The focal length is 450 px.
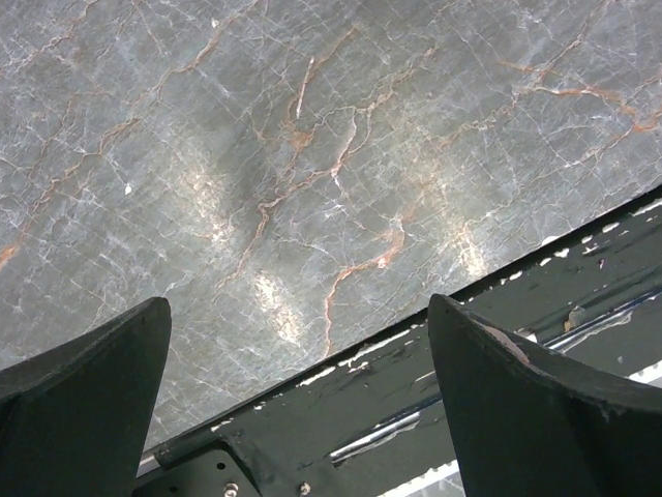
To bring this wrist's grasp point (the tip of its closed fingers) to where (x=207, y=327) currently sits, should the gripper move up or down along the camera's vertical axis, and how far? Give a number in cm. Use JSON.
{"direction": "down", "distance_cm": 3.3}

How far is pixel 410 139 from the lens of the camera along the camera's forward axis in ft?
0.879

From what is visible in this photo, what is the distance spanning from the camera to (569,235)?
29.8 cm

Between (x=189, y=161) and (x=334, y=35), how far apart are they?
0.108m

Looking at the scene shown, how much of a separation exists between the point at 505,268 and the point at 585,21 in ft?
0.492

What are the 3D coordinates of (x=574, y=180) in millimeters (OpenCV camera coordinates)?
(151, -42, 287)

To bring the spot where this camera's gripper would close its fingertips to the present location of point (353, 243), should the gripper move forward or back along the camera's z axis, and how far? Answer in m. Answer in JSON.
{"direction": "forward", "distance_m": 0.134}

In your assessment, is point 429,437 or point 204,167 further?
point 429,437

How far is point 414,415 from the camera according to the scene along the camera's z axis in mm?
319

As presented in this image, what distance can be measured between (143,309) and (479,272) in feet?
0.754

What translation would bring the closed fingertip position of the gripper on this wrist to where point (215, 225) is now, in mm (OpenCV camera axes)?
(-59, -33, 121)

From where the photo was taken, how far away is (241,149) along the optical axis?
0.258m

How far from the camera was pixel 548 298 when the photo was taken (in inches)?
12.13

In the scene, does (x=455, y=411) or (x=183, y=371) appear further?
(x=183, y=371)

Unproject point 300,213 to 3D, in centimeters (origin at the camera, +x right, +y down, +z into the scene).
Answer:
(-1.9, -2.1, 27.3)

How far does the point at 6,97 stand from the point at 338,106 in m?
0.186

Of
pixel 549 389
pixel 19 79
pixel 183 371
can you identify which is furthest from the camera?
pixel 183 371

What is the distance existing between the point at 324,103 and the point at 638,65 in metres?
0.185

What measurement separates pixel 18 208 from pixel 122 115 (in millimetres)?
86

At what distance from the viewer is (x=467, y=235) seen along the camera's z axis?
290mm

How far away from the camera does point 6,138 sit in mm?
241

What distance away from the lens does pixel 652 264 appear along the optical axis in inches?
12.16

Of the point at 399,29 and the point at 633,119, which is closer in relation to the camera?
the point at 399,29

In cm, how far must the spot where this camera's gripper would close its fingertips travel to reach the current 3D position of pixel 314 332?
15.3

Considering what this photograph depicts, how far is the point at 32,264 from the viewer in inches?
10.37

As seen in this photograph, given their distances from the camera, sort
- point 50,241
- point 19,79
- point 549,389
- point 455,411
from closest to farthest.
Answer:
point 549,389
point 455,411
point 19,79
point 50,241

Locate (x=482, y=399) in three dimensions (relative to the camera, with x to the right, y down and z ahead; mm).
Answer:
(35, 35, 106)
